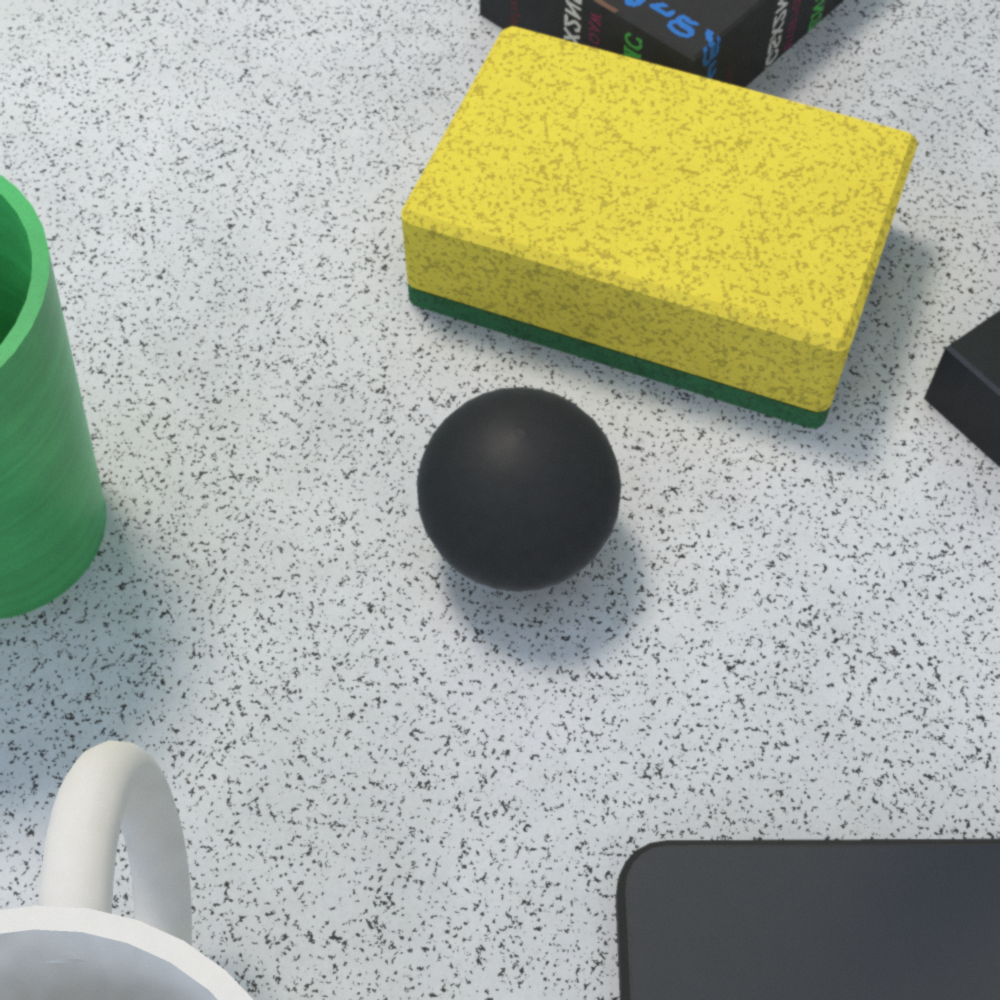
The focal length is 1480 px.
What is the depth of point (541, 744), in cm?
30.3
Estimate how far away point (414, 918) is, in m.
0.285
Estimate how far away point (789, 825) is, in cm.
29.4
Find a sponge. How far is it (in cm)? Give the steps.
Position in the image: (656, 222)
Edge pixels: (435, 149), (870, 283)
Size in the image = √((870 − 435)² + (283 − 149)²) = 455 px
Physical size ≈ 10.4 cm
Depth = focal length × physical size / size in the image = 1480 × 10.4 / 455 = 33.8 cm
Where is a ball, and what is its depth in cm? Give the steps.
Position in the image: (518, 489)
Edge pixels: (417, 478), (619, 500)
Size in the image = √((619 − 417)² + (500 − 478)²) = 203 px
Physical size ≈ 4.1 cm
Depth = focal length × physical size / size in the image = 1480 × 4.1 / 203 = 29.9 cm
